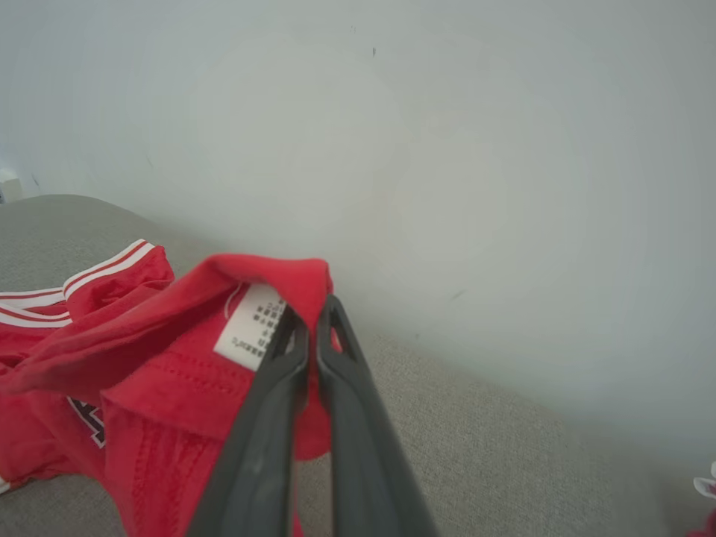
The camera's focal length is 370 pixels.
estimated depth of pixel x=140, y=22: 44cm.
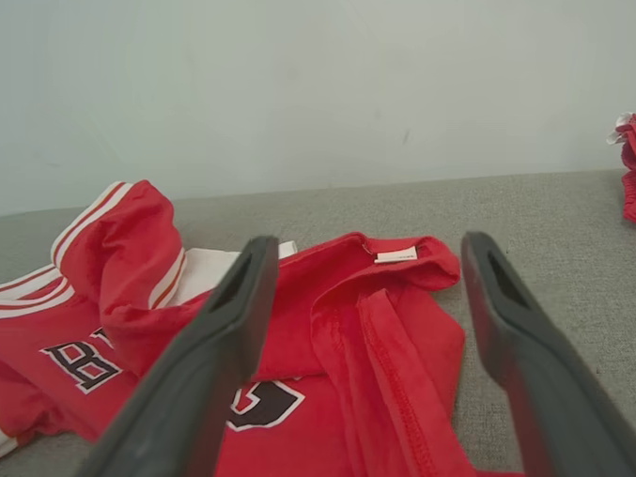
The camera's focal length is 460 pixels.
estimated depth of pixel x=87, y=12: 59cm.
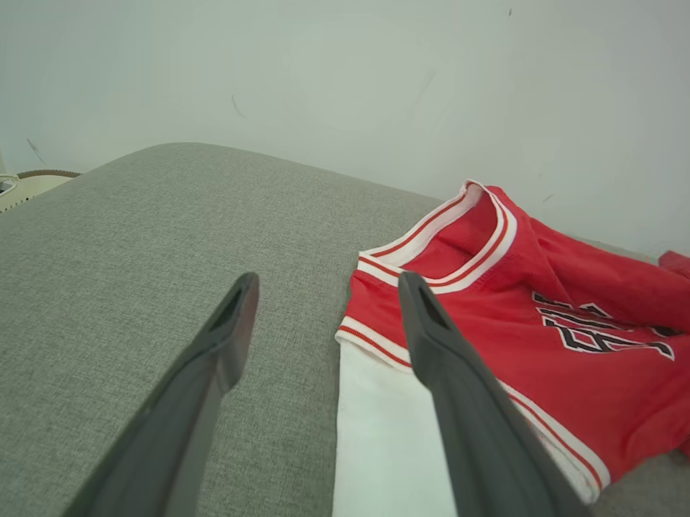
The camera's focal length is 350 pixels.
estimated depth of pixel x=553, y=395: 20cm.
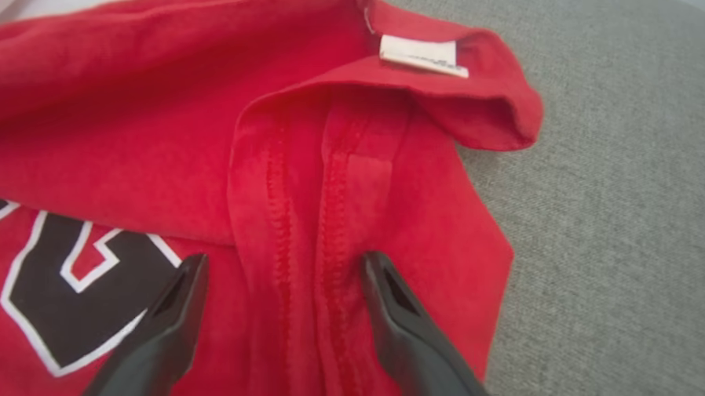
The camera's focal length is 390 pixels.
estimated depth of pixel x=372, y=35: 13cm.
